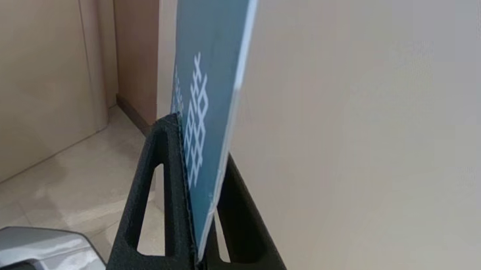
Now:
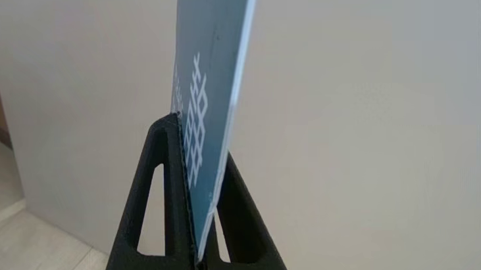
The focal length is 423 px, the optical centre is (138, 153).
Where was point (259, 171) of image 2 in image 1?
[432, 240]
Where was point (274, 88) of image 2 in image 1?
out of view
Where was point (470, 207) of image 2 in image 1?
out of view
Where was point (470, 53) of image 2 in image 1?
out of view
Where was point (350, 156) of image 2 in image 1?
out of view
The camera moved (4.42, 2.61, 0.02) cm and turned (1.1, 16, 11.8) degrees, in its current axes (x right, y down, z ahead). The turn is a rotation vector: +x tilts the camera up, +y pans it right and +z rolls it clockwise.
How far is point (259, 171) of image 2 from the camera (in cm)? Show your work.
Match in image 1: (432, 240)
Lens distortion: too large to triangulate
Depth by eye ≈ 48.6 cm
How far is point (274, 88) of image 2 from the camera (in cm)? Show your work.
Match in image 1: out of view, so can't triangulate
Depth by eye ≈ 39.7 cm
